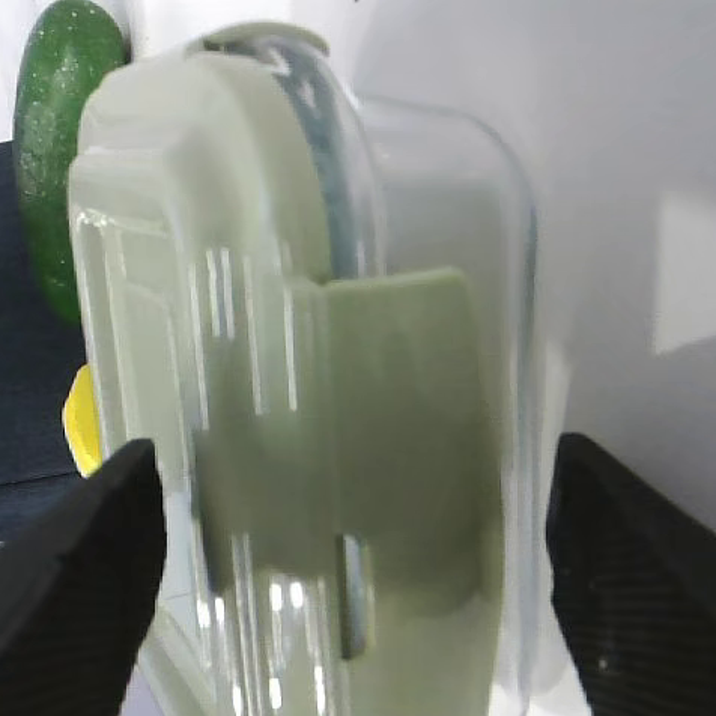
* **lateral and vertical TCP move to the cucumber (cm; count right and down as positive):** -10.0, -5.6
